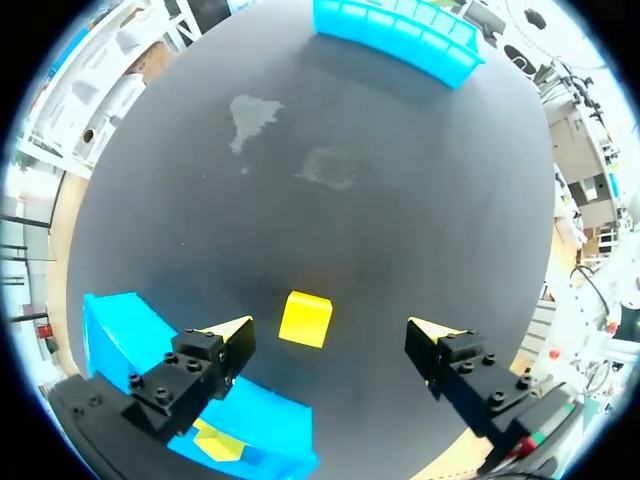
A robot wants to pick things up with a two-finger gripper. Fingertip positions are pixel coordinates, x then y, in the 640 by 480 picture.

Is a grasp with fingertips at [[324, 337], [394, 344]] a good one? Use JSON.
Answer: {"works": false, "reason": "finger_hits_object"}

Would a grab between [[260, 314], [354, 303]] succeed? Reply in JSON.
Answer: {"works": true}

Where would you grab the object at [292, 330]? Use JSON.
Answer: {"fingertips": [[273, 305], [339, 321]]}

